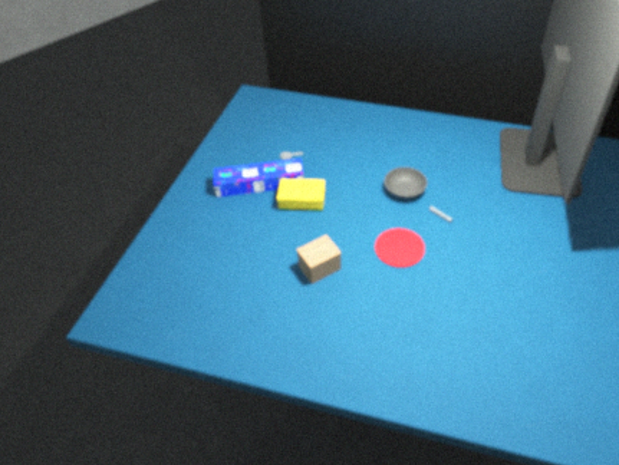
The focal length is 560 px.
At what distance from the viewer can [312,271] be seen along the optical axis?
3.390 feet

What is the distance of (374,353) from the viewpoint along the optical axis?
0.956m

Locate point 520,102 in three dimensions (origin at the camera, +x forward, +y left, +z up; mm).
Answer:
(1514, -588, 362)

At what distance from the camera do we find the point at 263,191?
123.1 cm

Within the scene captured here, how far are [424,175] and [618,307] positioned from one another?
452mm

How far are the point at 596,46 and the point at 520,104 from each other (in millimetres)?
661

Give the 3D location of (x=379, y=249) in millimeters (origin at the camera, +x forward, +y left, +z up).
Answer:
(1101, -138, -32)

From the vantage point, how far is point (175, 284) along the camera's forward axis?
1.078m

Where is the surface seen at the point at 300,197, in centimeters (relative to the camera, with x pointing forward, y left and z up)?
(116.2, 1.8, 7.3)

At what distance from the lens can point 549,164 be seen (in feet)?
4.022

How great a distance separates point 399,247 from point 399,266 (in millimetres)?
46

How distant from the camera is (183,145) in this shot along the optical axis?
242.6 centimetres

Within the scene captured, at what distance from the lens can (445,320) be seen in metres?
0.989

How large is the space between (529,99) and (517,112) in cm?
5.2

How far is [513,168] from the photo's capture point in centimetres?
122.3

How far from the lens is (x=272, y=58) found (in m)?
1.662
